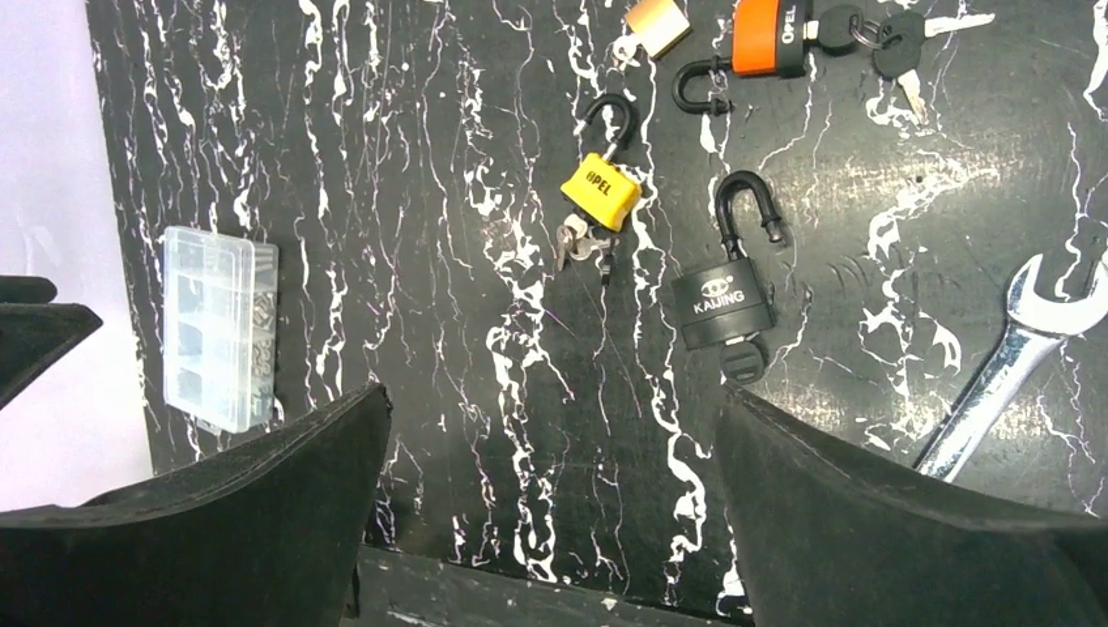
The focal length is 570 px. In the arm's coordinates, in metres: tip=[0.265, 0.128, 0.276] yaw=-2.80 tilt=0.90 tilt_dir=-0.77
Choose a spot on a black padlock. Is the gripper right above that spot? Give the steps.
Black padlock: pixel (725, 312)
Spot straight below the gripper: (721, 316)
Gap right in the image ≈ 0.002 m
Gap up in the image ≈ 0.002 m
Image right, in the arm's axes = (cos(yaw), sin(yaw)) = (cos(-2.80), sin(-2.80)) = (-0.942, -0.335)
Image up, in the arm's axes = (-sin(yaw), cos(yaw)) = (0.335, -0.942)
Move = gap right * image right + gap up * image up = 0.002 * (-0.942, -0.335) + 0.002 * (0.335, -0.942) = (-0.001, -0.003) m
New position = tip + move = (0.265, 0.128) + (-0.001, -0.003) = (0.264, 0.125) m
Distance to move = sqrt((-0.001)^2 + (-0.003)^2) = 0.003 m
Lined up (within 0.02 m)? 0.003 < 0.02, so yes
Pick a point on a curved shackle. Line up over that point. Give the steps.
Curved shackle: pixel (740, 182)
Spot straight below the gripper: (721, 316)
Gap right in the image ≈ 0.005 m
Gap up in the image ≈ 0.086 m
Image right, in the arm's axes = (cos(yaw), sin(yaw)) = (cos(-2.80), sin(-2.80)) = (-0.942, -0.335)
Image up, in the arm's axes = (-sin(yaw), cos(yaw)) = (0.335, -0.942)
Move = gap right * image right + gap up * image up = 0.005 * (-0.942, -0.335) + 0.086 * (0.335, -0.942) = (0.024, -0.083) m
New position = tip + move = (0.265, 0.128) + (0.024, -0.083) = (0.289, 0.045) m
Distance to move = sqrt(0.024^2 + (-0.083)^2) = 0.086 m
Lined up already (within 0.02 m)? 0.086 >= 0.02, so no
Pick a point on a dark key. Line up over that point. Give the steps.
Dark key: pixel (844, 45)
Spot straight below the gripper: (721, 316)
Gap right in the image ≈ 0.064 m
Gap up in the image ≈ 0.161 m
Image right, in the arm's axes = (cos(yaw), sin(yaw)) = (cos(-2.80), sin(-2.80)) = (-0.942, -0.335)
Image up, in the arm's axes = (-sin(yaw), cos(yaw)) = (0.335, -0.942)
Move = gap right * image right + gap up * image up = 0.064 * (-0.942, -0.335) + 0.161 * (0.335, -0.942) = (-0.006, -0.173) m
New position = tip + move = (0.265, 0.128) + (-0.006, -0.173) = (0.259, -0.045) m
Distance to move = sqrt((-0.006)^2 + (-0.173)^2) = 0.173 m
Lined up already (within 0.02 m)? 0.173 >= 0.02, so no
